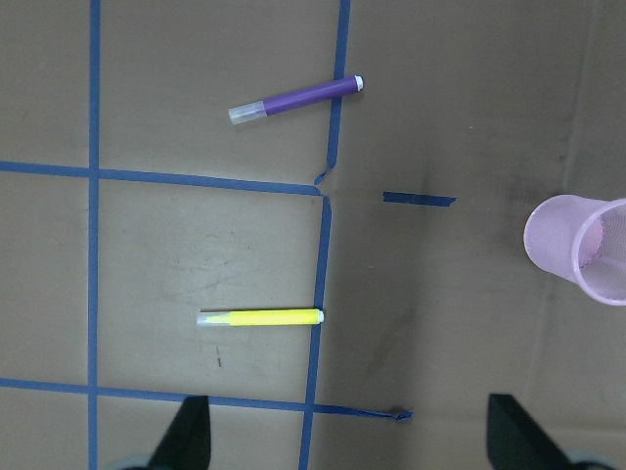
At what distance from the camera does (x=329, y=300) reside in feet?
1.58

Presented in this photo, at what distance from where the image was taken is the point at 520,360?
49.2 centimetres

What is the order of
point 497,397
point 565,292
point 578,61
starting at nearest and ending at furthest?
point 497,397, point 578,61, point 565,292

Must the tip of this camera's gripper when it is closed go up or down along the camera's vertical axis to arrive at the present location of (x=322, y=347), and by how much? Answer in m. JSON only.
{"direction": "down", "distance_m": 0.064}

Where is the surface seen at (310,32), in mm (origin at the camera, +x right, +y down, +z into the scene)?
(-6, -196, 441)

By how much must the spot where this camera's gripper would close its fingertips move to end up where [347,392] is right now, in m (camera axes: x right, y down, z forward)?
(0.022, 0.115, 0.338)

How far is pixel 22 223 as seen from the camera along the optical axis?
18.51 inches

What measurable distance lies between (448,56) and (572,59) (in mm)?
122

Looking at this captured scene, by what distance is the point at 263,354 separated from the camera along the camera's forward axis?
492mm

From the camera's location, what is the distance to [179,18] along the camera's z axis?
43.9cm

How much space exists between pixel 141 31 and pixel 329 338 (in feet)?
1.19

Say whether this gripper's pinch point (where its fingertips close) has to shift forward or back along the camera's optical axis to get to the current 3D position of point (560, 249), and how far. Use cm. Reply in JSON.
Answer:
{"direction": "forward", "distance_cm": 23.1}

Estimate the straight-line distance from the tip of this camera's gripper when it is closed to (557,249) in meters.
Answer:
0.31

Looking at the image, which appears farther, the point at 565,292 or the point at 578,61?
the point at 565,292

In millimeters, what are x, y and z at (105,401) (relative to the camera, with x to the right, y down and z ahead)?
(-236, 186, 502)

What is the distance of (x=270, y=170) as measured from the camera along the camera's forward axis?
46.1 centimetres

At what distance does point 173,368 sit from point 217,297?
96 millimetres

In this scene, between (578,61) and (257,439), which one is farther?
(257,439)

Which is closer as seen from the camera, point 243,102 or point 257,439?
point 243,102

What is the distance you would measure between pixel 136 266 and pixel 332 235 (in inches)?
8.22

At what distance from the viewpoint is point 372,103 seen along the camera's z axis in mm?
451

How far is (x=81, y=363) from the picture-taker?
0.49 meters

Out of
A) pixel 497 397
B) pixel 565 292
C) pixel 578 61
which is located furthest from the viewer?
pixel 565 292

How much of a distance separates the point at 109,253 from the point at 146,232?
0.151 feet

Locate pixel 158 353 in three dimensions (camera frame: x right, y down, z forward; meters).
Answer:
(-0.172, 0.130, 0.492)

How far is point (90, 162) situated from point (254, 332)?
24.4cm

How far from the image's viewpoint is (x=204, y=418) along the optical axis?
13.7 cm
